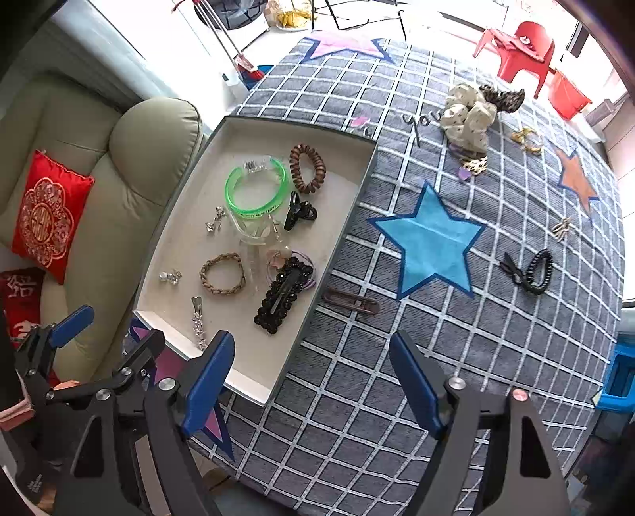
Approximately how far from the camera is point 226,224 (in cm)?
27.7

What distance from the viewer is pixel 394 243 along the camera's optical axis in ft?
0.790

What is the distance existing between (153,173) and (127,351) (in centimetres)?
38.2

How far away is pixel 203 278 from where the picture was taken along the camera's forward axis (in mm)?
266

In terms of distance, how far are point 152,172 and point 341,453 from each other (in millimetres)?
618

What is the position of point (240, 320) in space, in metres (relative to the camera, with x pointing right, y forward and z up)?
(-0.078, 0.257, -0.054)

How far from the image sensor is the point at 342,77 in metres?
0.290

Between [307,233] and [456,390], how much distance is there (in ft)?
0.699

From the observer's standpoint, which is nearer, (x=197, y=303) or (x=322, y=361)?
(x=322, y=361)

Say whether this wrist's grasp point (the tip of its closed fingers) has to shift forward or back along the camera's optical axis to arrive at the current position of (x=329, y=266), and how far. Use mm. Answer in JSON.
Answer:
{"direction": "forward", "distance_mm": 89}

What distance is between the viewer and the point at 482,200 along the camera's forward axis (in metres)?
0.225

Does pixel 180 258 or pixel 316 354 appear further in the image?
pixel 180 258

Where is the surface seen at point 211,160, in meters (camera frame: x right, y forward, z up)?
(-0.136, 0.290, 0.151)

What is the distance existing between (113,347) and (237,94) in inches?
52.62

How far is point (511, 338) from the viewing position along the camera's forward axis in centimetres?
19.8

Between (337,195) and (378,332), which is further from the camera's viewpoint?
(337,195)

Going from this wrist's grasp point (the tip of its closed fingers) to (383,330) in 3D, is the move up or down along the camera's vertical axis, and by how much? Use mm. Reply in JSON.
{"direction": "down", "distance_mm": 22}

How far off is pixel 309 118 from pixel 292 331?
0.270 meters

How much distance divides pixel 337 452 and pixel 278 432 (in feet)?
0.236

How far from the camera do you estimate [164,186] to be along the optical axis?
46.1 cm

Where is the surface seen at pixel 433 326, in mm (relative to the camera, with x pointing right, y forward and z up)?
(124, 219, -56)

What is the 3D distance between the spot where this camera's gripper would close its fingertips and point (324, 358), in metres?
0.121

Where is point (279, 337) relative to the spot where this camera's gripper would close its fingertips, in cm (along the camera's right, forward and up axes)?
(-3.3, 11.7, -3.3)

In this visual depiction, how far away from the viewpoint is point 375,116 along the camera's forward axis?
0.878 ft

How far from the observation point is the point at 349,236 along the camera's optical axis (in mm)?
251
